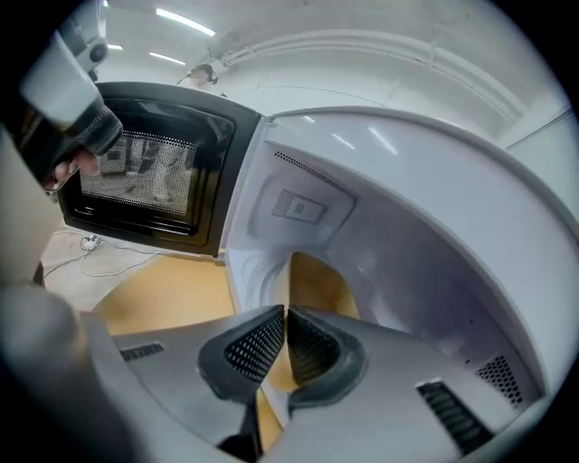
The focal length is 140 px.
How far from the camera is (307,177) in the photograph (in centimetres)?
21.0

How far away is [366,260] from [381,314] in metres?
0.121

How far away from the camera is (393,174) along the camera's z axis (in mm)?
41

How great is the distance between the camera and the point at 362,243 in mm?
298

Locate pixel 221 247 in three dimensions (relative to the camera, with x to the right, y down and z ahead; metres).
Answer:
(-0.118, 0.021, 0.221)

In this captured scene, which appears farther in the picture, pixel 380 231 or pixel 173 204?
pixel 380 231

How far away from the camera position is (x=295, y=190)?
23.8 centimetres

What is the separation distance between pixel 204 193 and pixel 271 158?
10.3 cm

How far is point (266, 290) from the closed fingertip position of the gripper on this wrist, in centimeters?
9.0

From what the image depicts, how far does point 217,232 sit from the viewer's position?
0.205m

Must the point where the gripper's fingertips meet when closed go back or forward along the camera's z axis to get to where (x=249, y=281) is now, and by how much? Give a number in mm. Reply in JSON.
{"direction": "forward", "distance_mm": 82}

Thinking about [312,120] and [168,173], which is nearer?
[312,120]

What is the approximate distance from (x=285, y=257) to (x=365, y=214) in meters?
0.206

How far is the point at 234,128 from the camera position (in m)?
0.128

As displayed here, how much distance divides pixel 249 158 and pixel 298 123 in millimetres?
86

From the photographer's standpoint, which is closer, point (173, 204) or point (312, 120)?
point (312, 120)

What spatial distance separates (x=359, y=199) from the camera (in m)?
0.291

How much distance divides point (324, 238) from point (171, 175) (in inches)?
13.06

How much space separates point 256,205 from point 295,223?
0.371 feet

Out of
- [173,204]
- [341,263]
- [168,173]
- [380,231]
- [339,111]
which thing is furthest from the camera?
[341,263]

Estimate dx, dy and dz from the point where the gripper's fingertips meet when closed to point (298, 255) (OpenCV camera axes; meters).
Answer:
(0.018, -0.027, 0.064)

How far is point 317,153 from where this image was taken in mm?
75

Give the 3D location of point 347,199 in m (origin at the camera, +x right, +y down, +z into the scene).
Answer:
(0.130, -0.080, 0.286)

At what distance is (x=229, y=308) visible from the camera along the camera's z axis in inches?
7.24

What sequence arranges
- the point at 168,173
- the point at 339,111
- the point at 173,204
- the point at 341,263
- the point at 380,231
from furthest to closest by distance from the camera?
the point at 341,263
the point at 380,231
the point at 173,204
the point at 168,173
the point at 339,111

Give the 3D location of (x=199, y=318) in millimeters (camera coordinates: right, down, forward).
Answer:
(-123, 115, 150)

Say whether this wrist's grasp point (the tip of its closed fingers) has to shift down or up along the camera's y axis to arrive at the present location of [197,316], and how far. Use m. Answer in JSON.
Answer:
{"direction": "down", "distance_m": 0.059}
